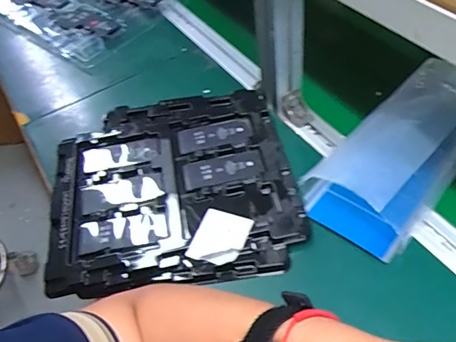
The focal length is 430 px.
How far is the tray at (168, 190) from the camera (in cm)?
51.1
